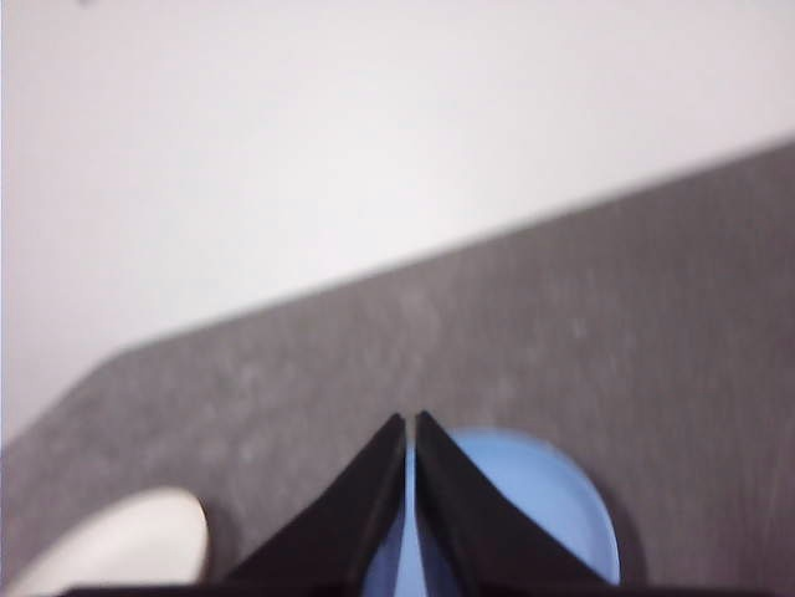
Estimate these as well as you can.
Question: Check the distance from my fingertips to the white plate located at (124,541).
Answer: 44.3 centimetres

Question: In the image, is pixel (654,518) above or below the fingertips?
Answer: below

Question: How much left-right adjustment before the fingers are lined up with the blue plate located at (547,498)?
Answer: right 8.2 centimetres

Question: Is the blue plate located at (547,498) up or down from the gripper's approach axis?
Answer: down

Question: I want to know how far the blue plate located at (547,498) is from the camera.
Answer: 33.1 centimetres

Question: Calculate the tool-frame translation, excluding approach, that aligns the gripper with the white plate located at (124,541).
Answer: left 23.2 centimetres, down 28.1 centimetres

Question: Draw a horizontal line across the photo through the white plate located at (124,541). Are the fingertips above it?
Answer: yes

